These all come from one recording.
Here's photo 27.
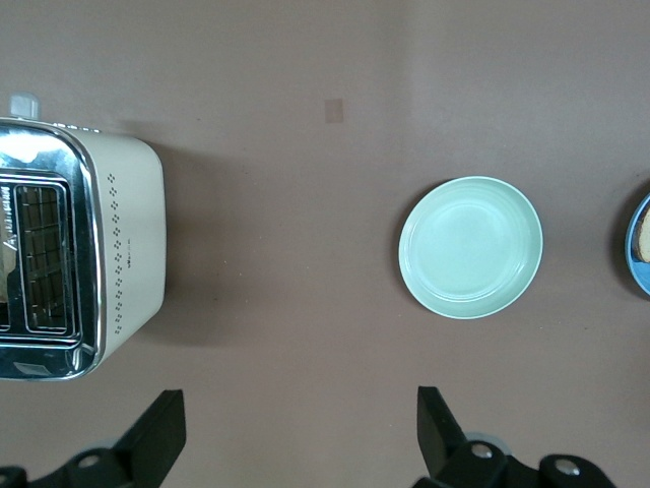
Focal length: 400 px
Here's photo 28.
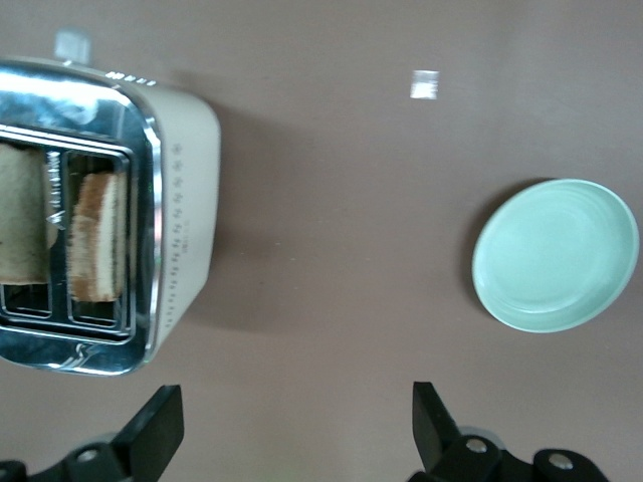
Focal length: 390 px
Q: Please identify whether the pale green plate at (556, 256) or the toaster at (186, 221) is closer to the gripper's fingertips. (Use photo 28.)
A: The toaster
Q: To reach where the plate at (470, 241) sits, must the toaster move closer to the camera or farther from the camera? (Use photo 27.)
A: Farther
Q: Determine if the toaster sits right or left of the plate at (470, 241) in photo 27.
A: Left
